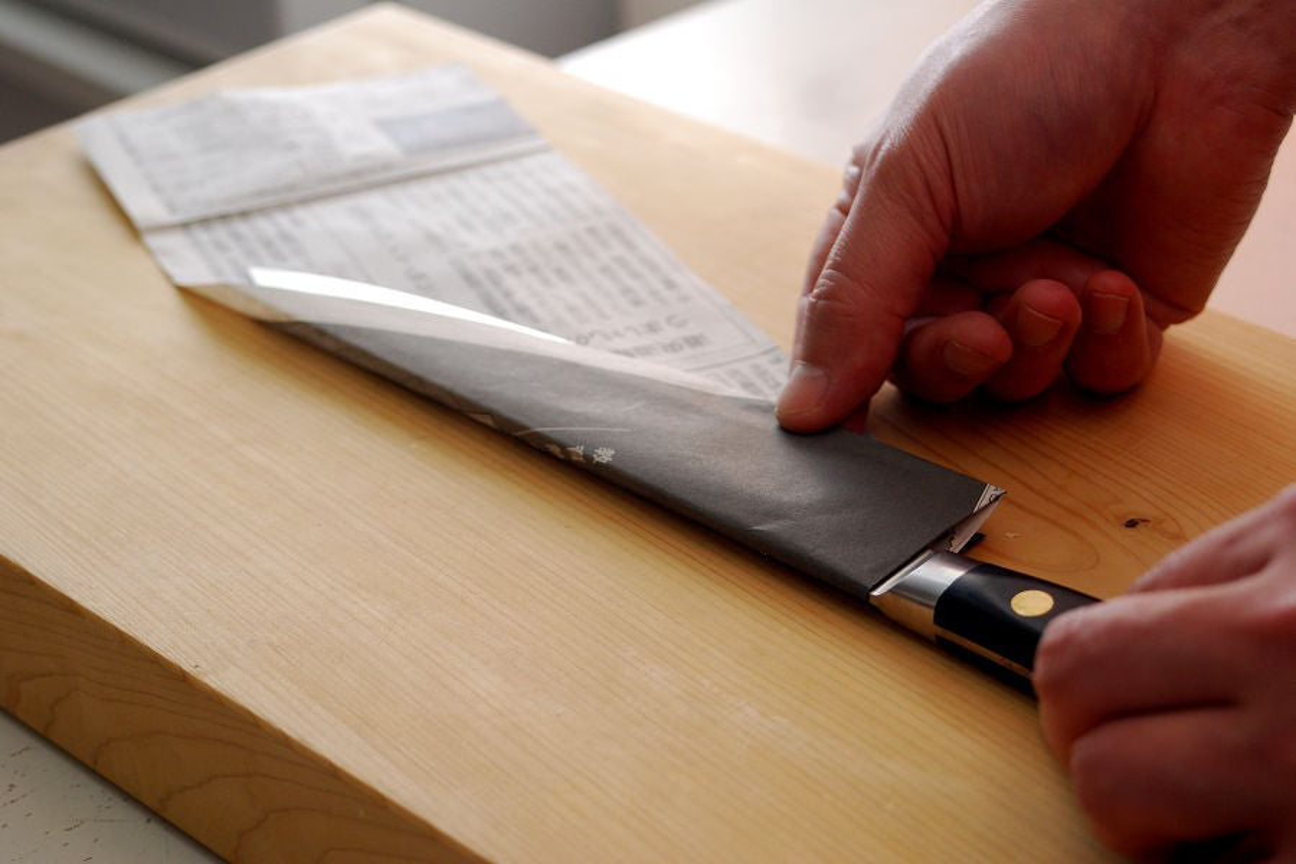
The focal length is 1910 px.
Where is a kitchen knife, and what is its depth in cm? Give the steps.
Position in the image: (693, 455)
Opposite edges: (210, 290), (1074, 606)
Apparent span = sqrt((1074 - 210)^2 + (606 - 290)^2) = 920 px
True span ≈ 24.2 cm
Depth = focal length * true span / apparent span = 1910 * 24.2 / 920 = 50.2 cm
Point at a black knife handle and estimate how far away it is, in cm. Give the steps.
Position in the image: (977, 606)
Opposite edges: (873, 592), (1095, 601)
Apparent span = sqrt((1095 - 873)^2 + (601 - 592)^2) = 222 px
True span ≈ 5.2 cm
Depth = focal length * true span / apparent span = 1910 * 5.2 / 222 = 44.7 cm
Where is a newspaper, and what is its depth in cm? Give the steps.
Position in the image: (416, 216)
Opposite edges: (82, 124), (785, 360)
Apparent span = sqrt((785 - 82)^2 + (360 - 124)^2) = 742 px
True span ≈ 24.9 cm
Depth = focal length * true span / apparent span = 1910 * 24.9 / 742 = 64.1 cm
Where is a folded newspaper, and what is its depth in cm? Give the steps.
Position in the image: (530, 261)
Opposite edges: (91, 117), (962, 542)
Apparent span = sqrt((962 - 91)^2 + (542 - 117)^2) = 969 px
True span ≈ 29.9 cm
Depth = focal length * true span / apparent span = 1910 * 29.9 / 969 = 58.9 cm
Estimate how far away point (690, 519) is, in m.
0.493
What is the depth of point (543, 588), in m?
0.474
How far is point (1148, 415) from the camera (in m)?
0.539
